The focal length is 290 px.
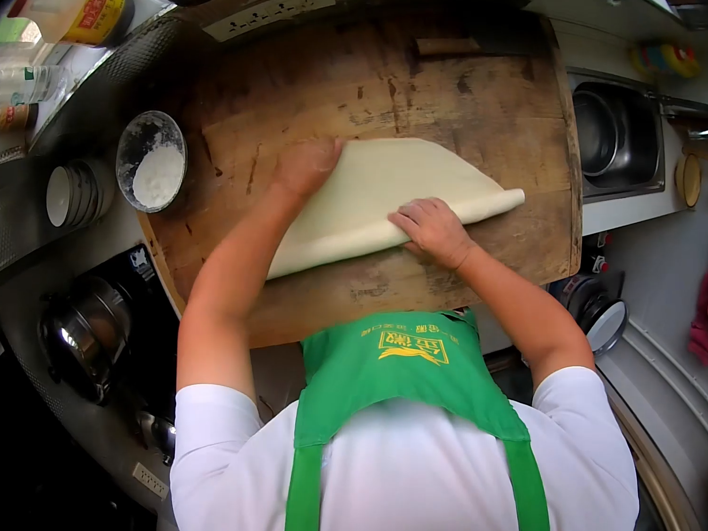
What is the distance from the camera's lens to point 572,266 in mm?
554

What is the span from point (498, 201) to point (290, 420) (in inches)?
18.60

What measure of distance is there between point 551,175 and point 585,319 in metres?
0.895

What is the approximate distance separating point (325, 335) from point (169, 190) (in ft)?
1.364

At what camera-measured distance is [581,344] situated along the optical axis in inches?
11.17

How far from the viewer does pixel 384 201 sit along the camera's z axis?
500mm

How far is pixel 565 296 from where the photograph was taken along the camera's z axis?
3.893 feet

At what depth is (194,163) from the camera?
48.7 centimetres

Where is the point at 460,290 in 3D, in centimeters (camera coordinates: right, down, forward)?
(22.2, 5.3, 58.2)

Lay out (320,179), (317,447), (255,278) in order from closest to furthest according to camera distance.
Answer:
1. (317,447)
2. (255,278)
3. (320,179)

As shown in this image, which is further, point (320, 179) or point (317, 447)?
point (320, 179)

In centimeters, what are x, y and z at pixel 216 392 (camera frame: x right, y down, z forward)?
(-13.3, 12.0, 23.6)

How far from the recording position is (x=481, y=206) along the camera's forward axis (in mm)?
478

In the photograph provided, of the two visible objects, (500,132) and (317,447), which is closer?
(317,447)

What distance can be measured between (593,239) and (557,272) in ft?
3.062

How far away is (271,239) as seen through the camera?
1.247 feet

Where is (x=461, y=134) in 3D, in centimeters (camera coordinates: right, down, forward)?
(19.0, -23.5, 45.8)

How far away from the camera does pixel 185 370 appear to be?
269 mm

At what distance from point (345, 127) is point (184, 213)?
0.369 meters

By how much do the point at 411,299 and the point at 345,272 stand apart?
0.151 metres

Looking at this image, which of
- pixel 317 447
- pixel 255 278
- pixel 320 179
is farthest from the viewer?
pixel 320 179

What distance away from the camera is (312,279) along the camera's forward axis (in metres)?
0.565
